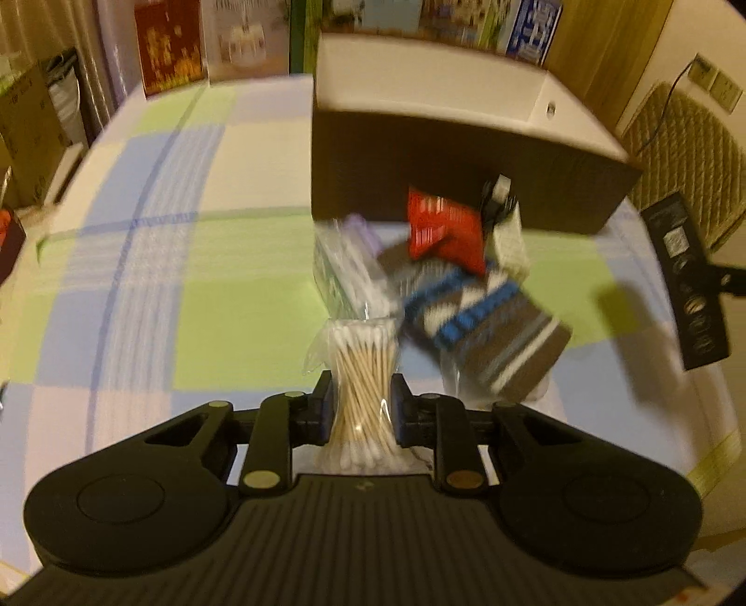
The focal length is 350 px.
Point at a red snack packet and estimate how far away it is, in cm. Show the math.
Position in the image: (442, 229)
Endpoints: (440, 260), (454, 201)
Apparent span = sqrt((454 - 440)^2 + (260 - 201)^2) = 61 px
Physical span: about 4.3 cm
Depth = focal length * physical span / apparent span = 350 * 4.3 / 61 = 24.7 cm
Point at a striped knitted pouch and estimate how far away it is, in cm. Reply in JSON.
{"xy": [484, 327], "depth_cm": 21.2}
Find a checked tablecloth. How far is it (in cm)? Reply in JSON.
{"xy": [186, 261], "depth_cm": 27.9}
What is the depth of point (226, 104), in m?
0.424
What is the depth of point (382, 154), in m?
0.257
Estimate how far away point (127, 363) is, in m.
0.221
